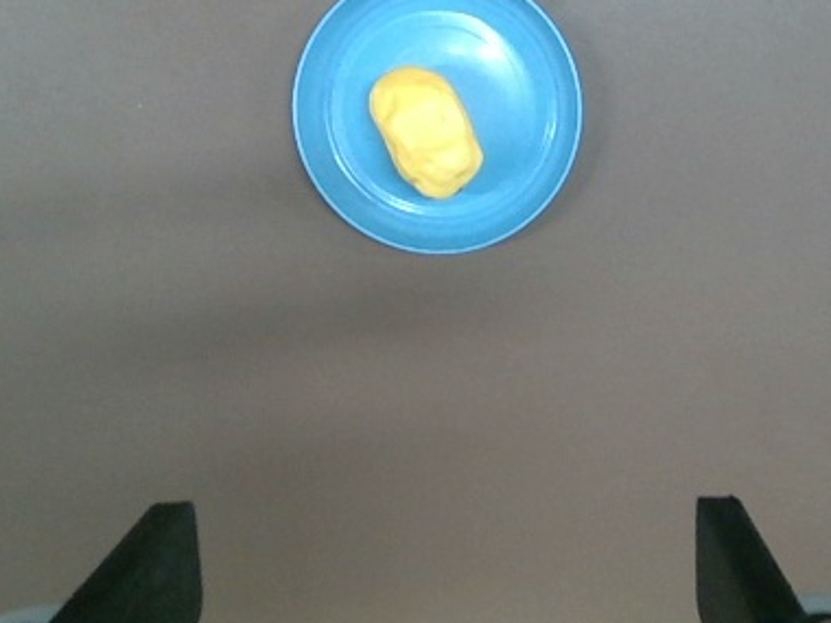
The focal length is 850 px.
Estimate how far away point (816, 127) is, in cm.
59.8
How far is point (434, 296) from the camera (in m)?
0.627
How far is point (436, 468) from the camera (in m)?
0.652
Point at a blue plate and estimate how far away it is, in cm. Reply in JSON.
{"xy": [451, 20], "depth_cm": 58.3}
